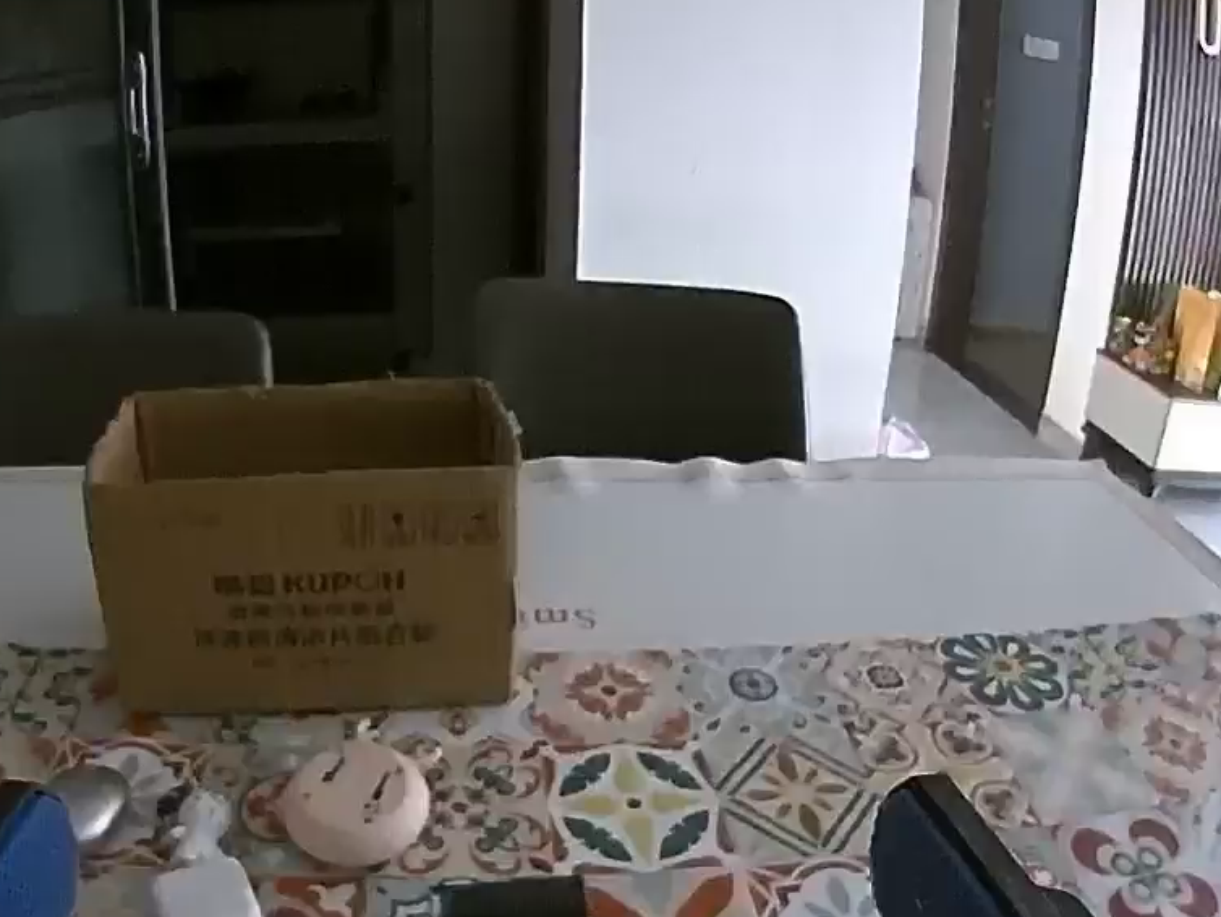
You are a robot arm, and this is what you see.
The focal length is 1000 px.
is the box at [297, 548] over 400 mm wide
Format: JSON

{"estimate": false}

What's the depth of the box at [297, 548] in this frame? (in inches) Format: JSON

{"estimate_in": 20.4}

